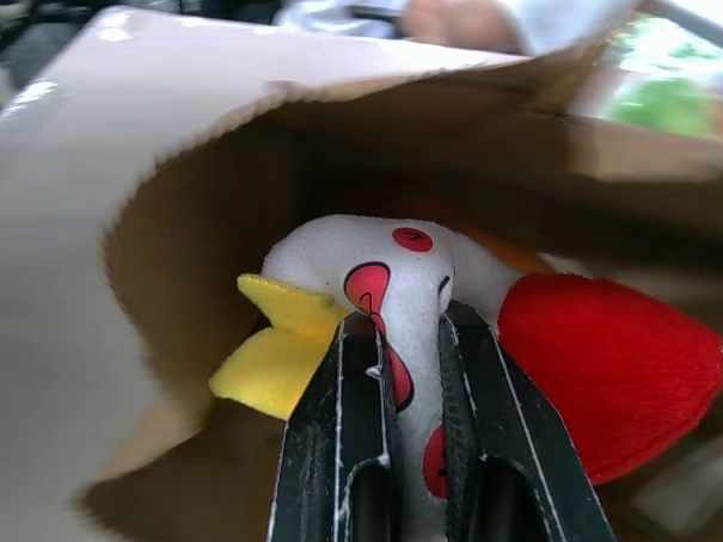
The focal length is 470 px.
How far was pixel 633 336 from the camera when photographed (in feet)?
0.32

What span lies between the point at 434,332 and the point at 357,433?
2.6 centimetres

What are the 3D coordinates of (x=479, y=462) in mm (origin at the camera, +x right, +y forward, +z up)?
(15, 60, -24)

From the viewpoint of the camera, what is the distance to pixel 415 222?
11.0cm

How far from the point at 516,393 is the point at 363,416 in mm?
22

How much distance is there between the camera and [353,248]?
99 mm

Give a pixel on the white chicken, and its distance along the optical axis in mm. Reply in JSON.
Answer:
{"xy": [387, 290], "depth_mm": 86}

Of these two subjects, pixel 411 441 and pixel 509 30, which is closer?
pixel 411 441

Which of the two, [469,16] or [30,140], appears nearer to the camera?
[30,140]

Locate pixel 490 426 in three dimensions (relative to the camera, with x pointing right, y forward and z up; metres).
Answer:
(0.017, 0.063, -0.021)

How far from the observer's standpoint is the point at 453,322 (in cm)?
8.1

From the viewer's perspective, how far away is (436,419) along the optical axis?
7.3 cm

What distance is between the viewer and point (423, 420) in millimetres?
73

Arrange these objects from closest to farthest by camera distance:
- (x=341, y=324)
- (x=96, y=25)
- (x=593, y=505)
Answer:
(x=593, y=505) < (x=341, y=324) < (x=96, y=25)

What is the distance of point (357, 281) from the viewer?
0.09 metres

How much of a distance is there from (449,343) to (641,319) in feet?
0.16

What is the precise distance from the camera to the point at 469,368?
7.0cm

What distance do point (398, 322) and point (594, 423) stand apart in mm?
45
